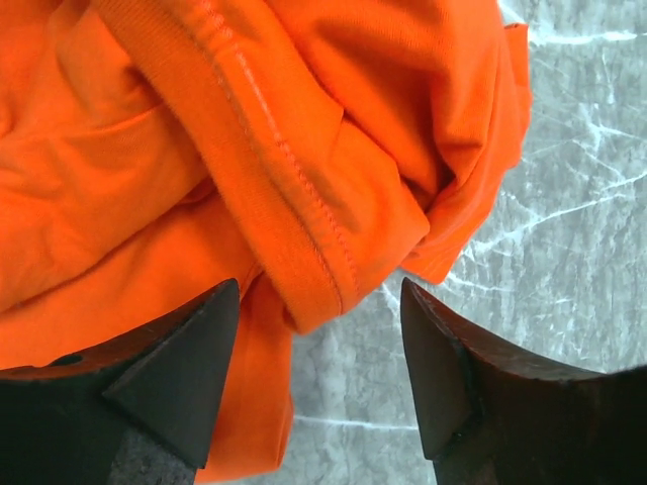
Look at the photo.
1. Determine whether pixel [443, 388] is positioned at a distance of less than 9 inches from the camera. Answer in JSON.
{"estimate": true}
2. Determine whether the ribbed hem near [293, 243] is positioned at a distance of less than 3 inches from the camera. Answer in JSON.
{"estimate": false}
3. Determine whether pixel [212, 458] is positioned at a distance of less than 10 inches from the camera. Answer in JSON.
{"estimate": true}
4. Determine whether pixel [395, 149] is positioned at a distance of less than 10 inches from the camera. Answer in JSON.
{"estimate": true}
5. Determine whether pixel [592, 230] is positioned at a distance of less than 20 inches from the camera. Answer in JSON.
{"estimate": true}
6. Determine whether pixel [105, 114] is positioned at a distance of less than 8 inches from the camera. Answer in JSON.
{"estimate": true}
